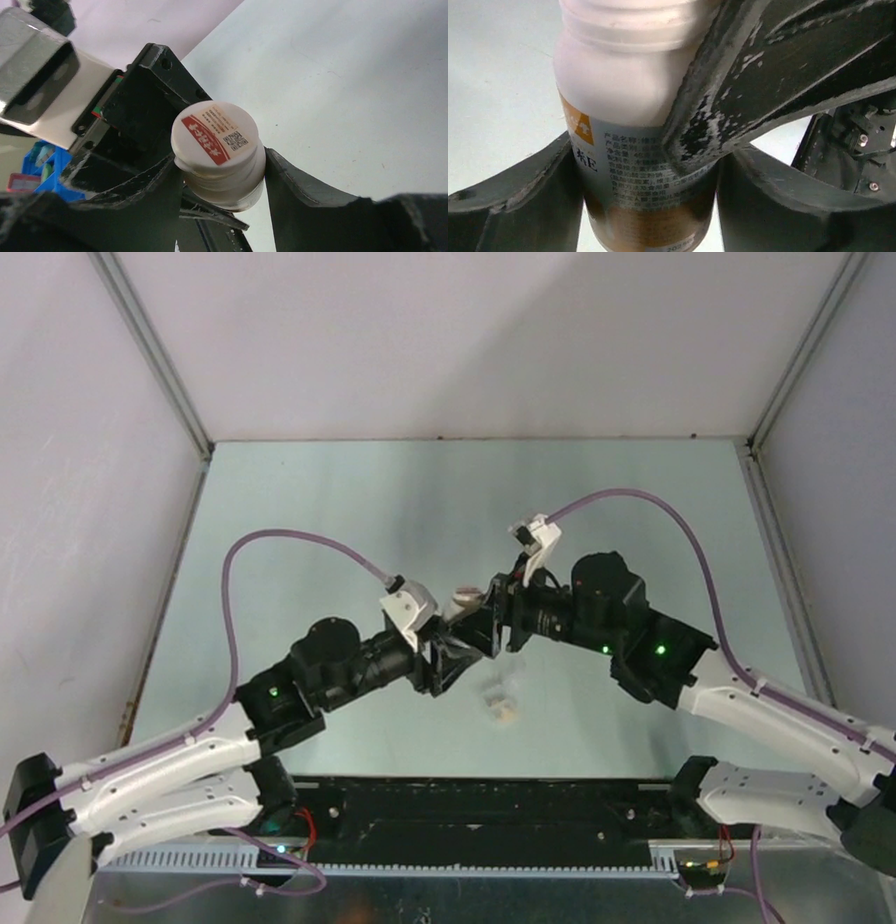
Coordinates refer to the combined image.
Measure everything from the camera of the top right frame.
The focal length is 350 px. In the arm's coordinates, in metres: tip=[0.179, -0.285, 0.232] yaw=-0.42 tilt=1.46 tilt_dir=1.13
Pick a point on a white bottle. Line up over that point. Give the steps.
White bottle: pixel (624, 79)
Spot straight below the gripper: (650, 131)
Error right in the image ≈ -0.014 m
Error up in the image ≈ -0.022 m (measured in the arm's xy plane; from this camera angle, the point appears above the landing spot)
Image right, in the arm's axes = (cos(yaw), sin(yaw)) = (cos(-0.42), sin(-0.42)) = (0.913, -0.408)
Image up, in the arm's axes = (-sin(yaw), cos(yaw)) = (0.408, 0.913)
Move = error right * image right + error up * image up = -0.014 * (0.913, -0.408) + (-0.022) * (0.408, 0.913) = (-0.022, -0.014) m
Goal = tip + move = (0.179, -0.285) + (-0.022, -0.014) = (0.157, -0.299) m
Length of the move = sqrt((-0.022)^2 + (-0.014)^2) = 0.026 m
Already lined up (within 0.02 m)? 0.026 >= 0.02, so no
